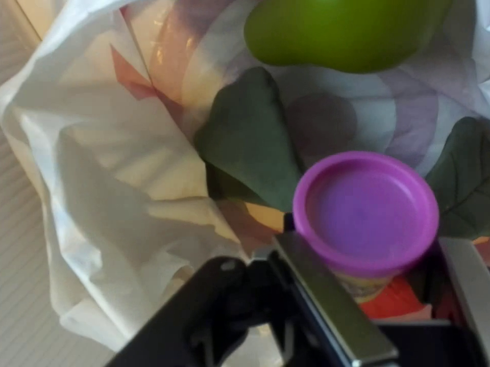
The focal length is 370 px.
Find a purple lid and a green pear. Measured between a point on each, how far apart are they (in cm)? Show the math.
Purple lid: at (367, 213), depth: about 13.4 cm
Green pear: at (346, 30), depth: about 13.4 cm
Gap across the image: about 6.6 cm
Depth gap = 13.4 - 13.4 = 0.0 cm
Total distance = sqrt(gap across the image^2 + depth gap^2) = sqrt(6.6^2 + 0.0^2) = 6.6 cm
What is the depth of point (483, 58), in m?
0.170
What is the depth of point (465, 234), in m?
0.178
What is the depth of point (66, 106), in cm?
17.3
